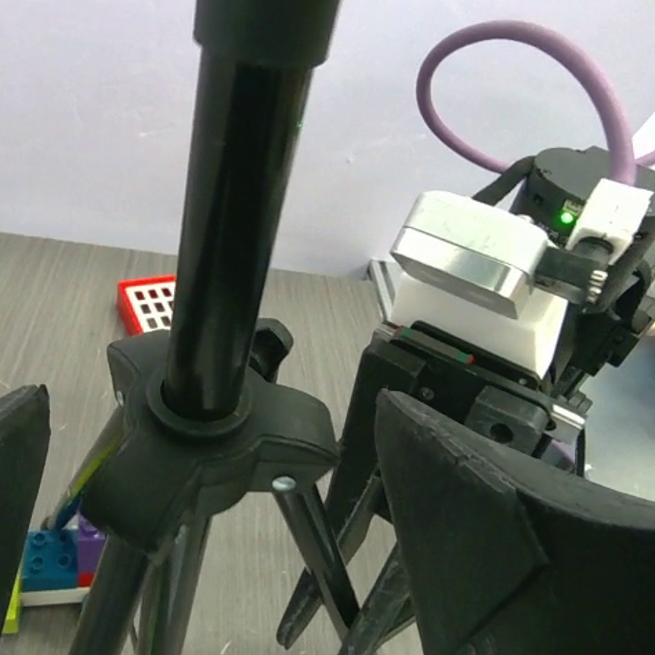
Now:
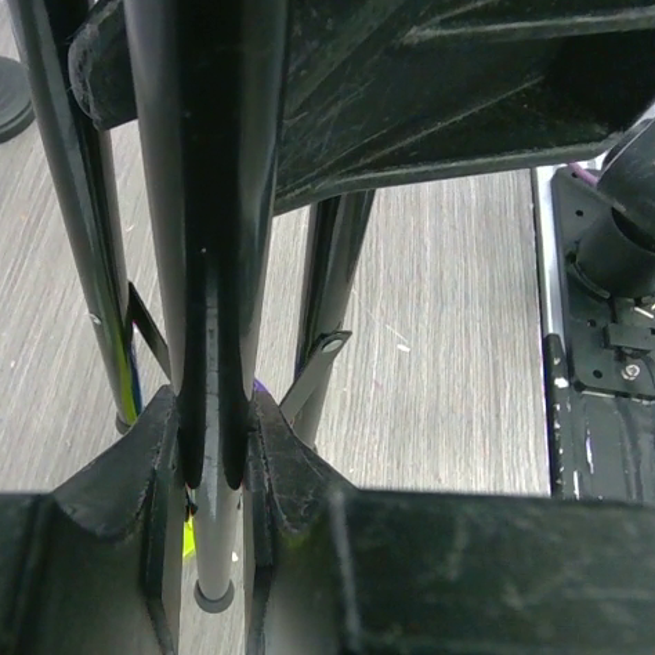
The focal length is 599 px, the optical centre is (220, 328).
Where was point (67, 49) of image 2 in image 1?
moved
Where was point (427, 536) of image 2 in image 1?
on the gripper
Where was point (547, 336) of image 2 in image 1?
hidden
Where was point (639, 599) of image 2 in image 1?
on the gripper
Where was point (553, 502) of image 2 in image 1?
on the gripper
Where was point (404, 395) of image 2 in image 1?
hidden
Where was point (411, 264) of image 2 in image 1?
hidden
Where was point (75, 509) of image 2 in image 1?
on the gripper
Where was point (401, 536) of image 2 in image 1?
on the gripper
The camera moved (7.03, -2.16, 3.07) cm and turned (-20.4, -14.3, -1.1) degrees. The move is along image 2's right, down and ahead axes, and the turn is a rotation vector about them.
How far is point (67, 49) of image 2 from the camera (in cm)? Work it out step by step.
In image 1: it moved, so can't triangulate
Estimated depth: about 8.3 cm
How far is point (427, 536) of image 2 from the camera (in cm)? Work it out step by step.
In image 1: it moves with the camera, so can't triangulate
Estimated depth: about 3.3 cm
